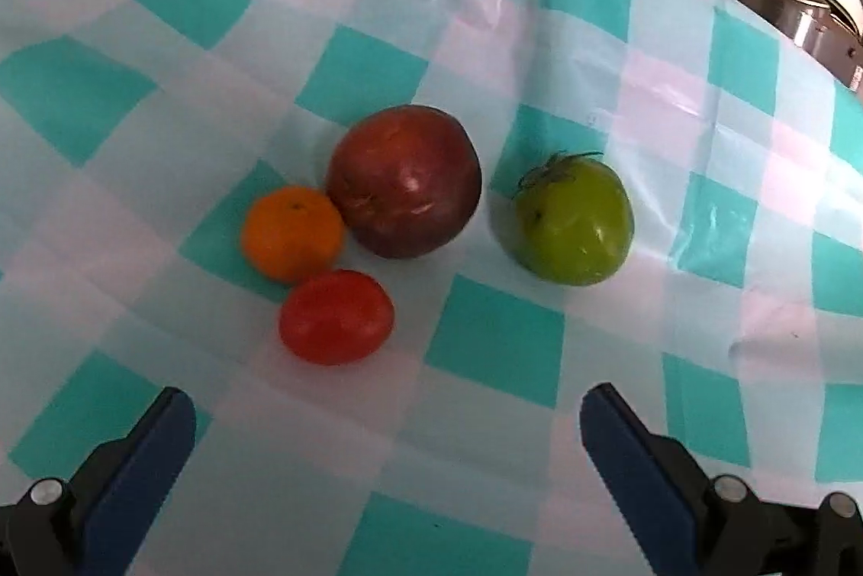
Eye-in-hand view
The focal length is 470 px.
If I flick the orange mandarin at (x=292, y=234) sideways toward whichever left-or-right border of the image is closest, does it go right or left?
Left.
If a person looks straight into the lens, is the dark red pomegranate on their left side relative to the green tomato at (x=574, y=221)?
No.
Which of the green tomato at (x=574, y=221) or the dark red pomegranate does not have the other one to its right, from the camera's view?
The green tomato.
